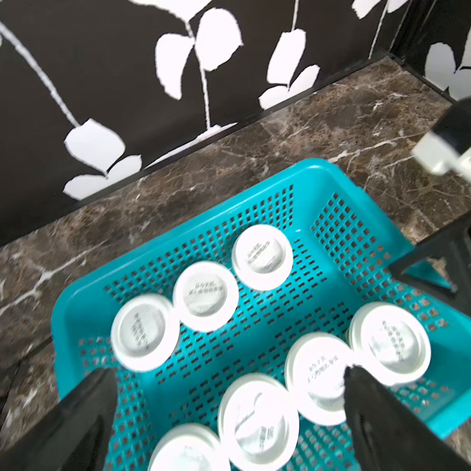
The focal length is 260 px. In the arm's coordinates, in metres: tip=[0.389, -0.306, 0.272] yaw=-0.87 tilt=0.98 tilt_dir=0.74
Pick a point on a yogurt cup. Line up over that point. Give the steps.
Yogurt cup: pixel (145, 334)
Going straight down, the gripper lands at: (239, 383)
Offset right in the picture: about -0.098 m
Offset up in the picture: about 0.043 m
Picture right, in the arm's axes = (cos(yaw), sin(yaw)) = (cos(-0.87), sin(-0.87)) = (0.645, -0.764)
Picture up, in the arm's axes = (-sin(yaw), cos(yaw)) = (0.764, 0.645)
Move = offset right * picture right + offset up * picture up = -0.098 * (0.645, -0.764) + 0.043 * (0.764, 0.645) = (-0.030, 0.103) m
New position = tip + move = (0.389, -0.306) + (-0.030, 0.103) = (0.359, -0.203) m
Length of the move = sqrt((-0.030)^2 + 0.103^2) = 0.107 m
Lined up before moving (within 0.02 m)? 0.107 >= 0.02, so no
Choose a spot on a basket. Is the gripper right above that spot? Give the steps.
Basket: pixel (346, 241)
Going straight down, the gripper lands at: (239, 383)
Offset right in the picture: about 0.135 m
Offset up in the picture: about 0.144 m
Picture right, in the arm's axes = (cos(yaw), sin(yaw)) = (cos(-0.87), sin(-0.87)) = (0.645, -0.764)
Picture up, in the arm's axes = (-sin(yaw), cos(yaw)) = (0.764, 0.645)
Move = offset right * picture right + offset up * picture up = 0.135 * (0.645, -0.764) + 0.144 * (0.764, 0.645) = (0.197, -0.010) m
New position = tip + move = (0.389, -0.306) + (0.197, -0.010) = (0.586, -0.316) m
Length of the move = sqrt(0.197^2 + (-0.010)^2) = 0.197 m
Lined up (within 0.02 m)? 0.197 >= 0.02, so no
